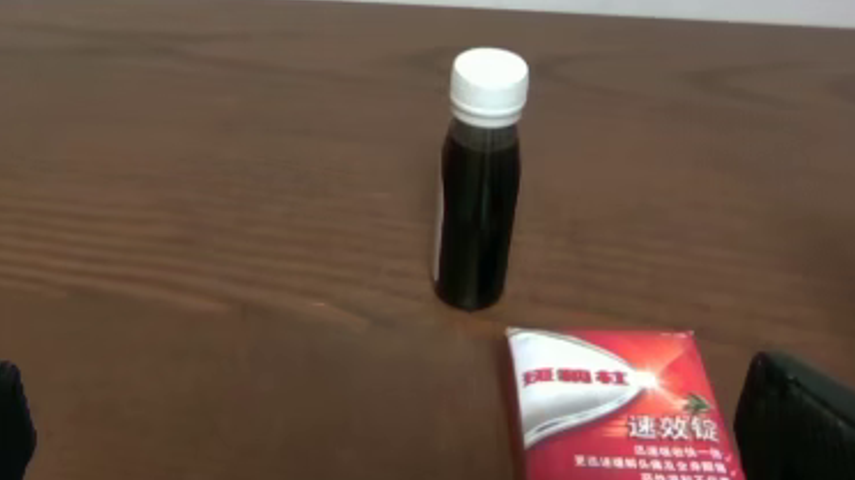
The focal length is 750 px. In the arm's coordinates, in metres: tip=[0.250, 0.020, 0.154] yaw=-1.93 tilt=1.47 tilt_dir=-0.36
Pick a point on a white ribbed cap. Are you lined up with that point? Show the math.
White ribbed cap: at (490, 72)
Where the gripper would land if lowered vertically: below the image
Error right in the image ≈ 0.050 m
Error up in the image ≈ 0.193 m
Image right, in the arm's axes = (cos(yaw), sin(yaw)) = (cos(-1.93), sin(-1.93)) = (-0.352, -0.936)
Image up, in the arm's axes = (-sin(yaw), cos(yaw)) = (0.936, -0.352)
Move = error right * image right + error up * image up = 0.050 * (-0.352, -0.936) + 0.193 * (0.936, -0.352) = (0.163, -0.115) m
Target = tip + move = (0.250, 0.020) + (0.163, -0.115) = (0.413, -0.095) m
Length of the move = sqrt(0.163^2 + (-0.115)^2) = 0.199 m
Lined up (within 0.02 m)? 0.199 >= 0.02, so no
